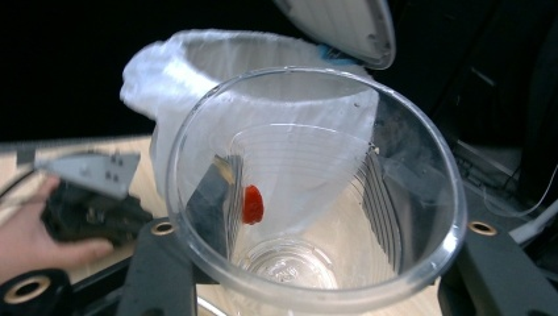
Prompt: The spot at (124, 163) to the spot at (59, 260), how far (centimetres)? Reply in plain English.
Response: Taking depth into account, the spot at (124, 163) and the spot at (59, 260) are 11.1 centimetres apart.

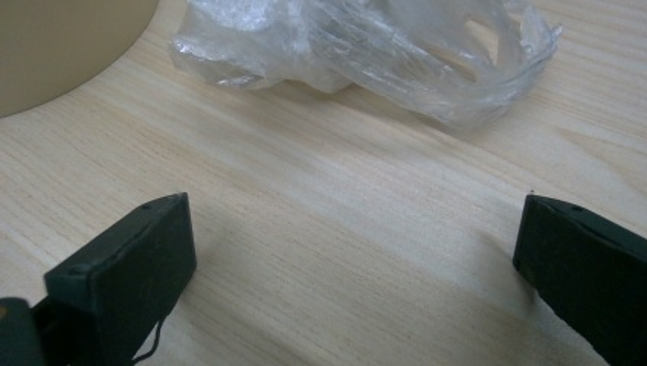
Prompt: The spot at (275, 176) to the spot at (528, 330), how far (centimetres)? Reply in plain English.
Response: Taking depth into account, the spot at (275, 176) and the spot at (528, 330) are 8.6 centimetres apart.

